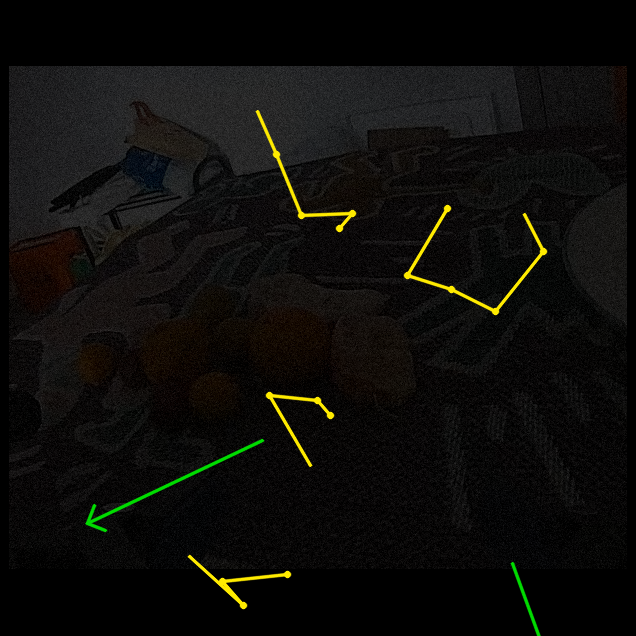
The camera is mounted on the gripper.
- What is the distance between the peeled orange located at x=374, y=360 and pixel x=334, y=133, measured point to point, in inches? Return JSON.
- {"result_in": 62.6}
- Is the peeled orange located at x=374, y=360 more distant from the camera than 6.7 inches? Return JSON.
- {"result": true}
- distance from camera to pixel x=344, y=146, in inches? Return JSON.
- {"result_in": 68.4}
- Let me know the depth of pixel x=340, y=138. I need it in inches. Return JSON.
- {"result_in": 69.1}
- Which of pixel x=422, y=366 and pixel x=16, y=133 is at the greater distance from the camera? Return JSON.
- {"result": "pixel x=16, y=133"}
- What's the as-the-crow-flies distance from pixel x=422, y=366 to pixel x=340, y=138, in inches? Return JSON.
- {"result_in": 62.4}
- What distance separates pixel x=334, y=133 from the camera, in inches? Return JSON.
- {"result_in": 68.9}
